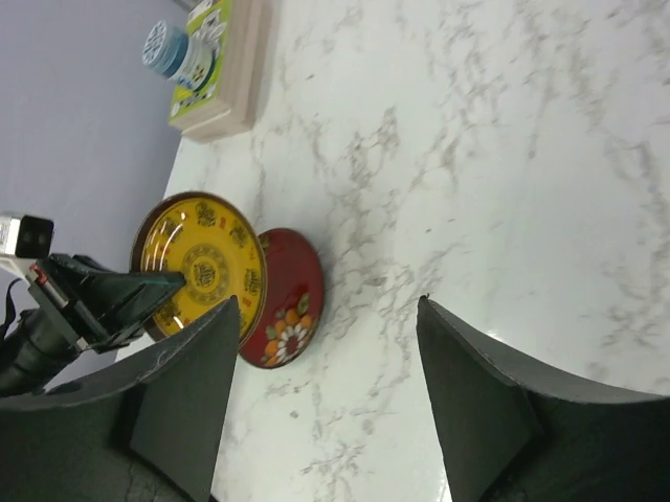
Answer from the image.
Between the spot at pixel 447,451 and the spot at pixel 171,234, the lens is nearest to the spot at pixel 447,451.
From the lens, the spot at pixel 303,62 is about 54 cm away.
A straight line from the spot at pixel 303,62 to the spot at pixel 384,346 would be 39 cm long.
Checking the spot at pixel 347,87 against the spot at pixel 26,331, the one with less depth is the spot at pixel 26,331.
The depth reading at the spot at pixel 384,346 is 38 cm.
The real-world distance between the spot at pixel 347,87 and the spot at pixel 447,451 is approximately 45 cm.
